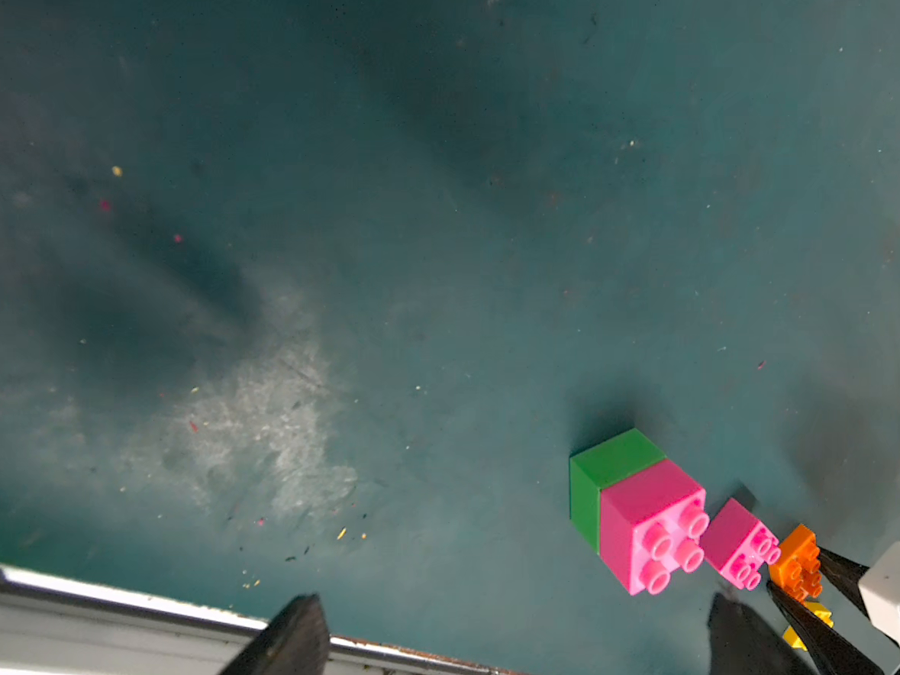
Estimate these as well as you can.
If the two objects were slid sideways until they lined up along the camera's line of sight, which would block the other from view, the green brick at 613,460 or the orange brick at 796,572? the green brick
For an observer way out past the green brick at 613,460 and the orange brick at 796,572, facing the camera, which would be the background object, the green brick at 613,460 or the orange brick at 796,572? the green brick
If I add a logo on one half, which half makes it overlap the green brick at 613,460, left or right? right
If I want to set a napkin beside the green brick at 613,460 on the side facing the orange brick at 796,572, which side of the green brick at 613,460 is that in the image, left or right? right
Seen from the camera, which direction should I sweep my arm to get from the magenta square brick at 653,518 over to the orange brick at 796,572: left or right? right
